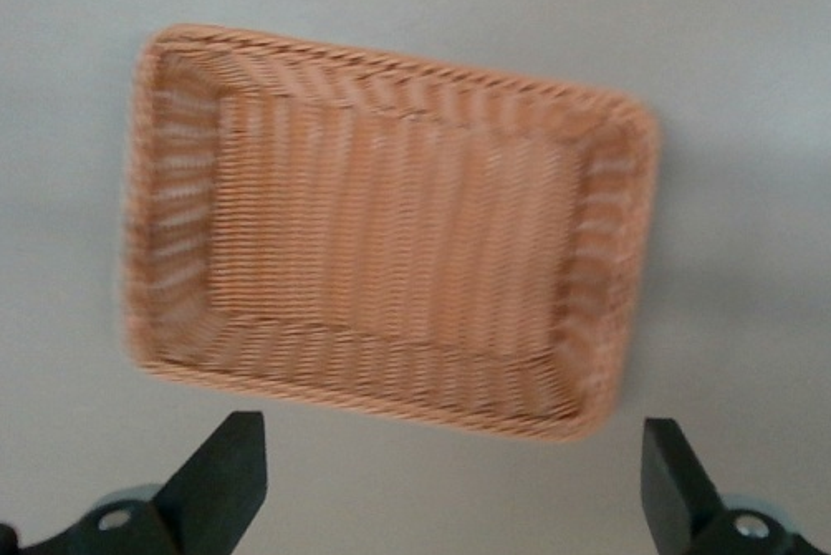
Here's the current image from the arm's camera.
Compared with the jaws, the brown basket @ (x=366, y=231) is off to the left.
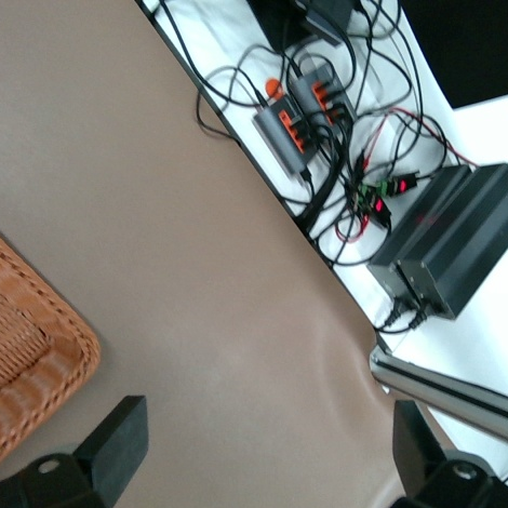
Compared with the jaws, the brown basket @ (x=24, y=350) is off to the left.
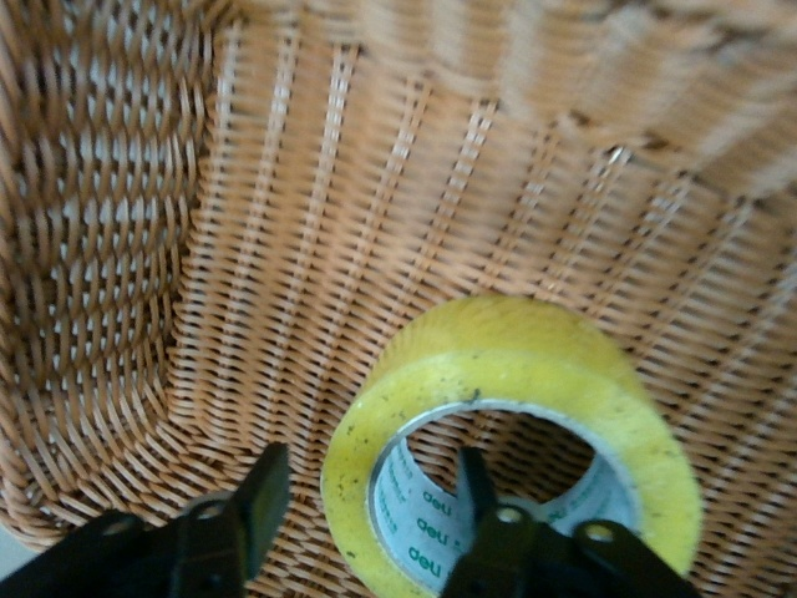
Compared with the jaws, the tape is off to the right.
